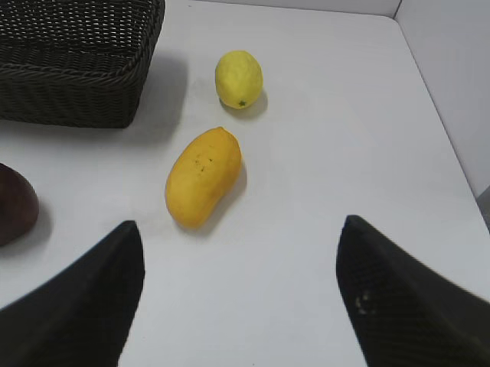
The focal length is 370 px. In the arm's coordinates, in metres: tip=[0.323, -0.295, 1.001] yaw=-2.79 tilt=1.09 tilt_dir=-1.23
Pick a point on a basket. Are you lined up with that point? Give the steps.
Basket: at (76, 85)
Spot straight below the gripper: below the picture
Error right in the picture ≈ -0.160 m
Error up in the picture ≈ 0.252 m
Picture right, in the arm's axes = (cos(yaw), sin(yaw)) = (cos(-2.79), sin(-2.79)) = (-0.939, -0.344)
Picture up, in the arm's axes = (-sin(yaw), cos(yaw)) = (0.344, -0.939)
Move = error right * picture right + error up * picture up = -0.160 * (-0.939, -0.344) + 0.252 * (0.344, -0.939) = (0.237, -0.182) m
Goal = tip + move = (0.323, -0.295) + (0.237, -0.182) = (0.560, -0.477) m
Distance to move = sqrt(0.237^2 + (-0.182)^2) = 0.299 m
Lined up (within 0.02 m)? 0.299 >= 0.02, so no
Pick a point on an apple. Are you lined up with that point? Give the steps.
Apple: at (16, 207)
Spot straight below the gripper: below the picture
Error right in the picture ≈ -0.194 m
Error up in the picture ≈ 0.131 m
Picture right, in the arm's axes = (cos(yaw), sin(yaw)) = (cos(-2.79), sin(-2.79)) = (-0.939, -0.344)
Picture up, in the arm's axes = (-sin(yaw), cos(yaw)) = (0.344, -0.939)
Move = error right * picture right + error up * picture up = -0.194 * (-0.939, -0.344) + 0.131 * (0.344, -0.939) = (0.227, -0.056) m
Goal = tip + move = (0.323, -0.295) + (0.227, -0.056) = (0.550, -0.351) m
Distance to move = sqrt(0.227^2 + (-0.056)^2) = 0.234 m
Lined up (within 0.02 m)? 0.234 >= 0.02, so no
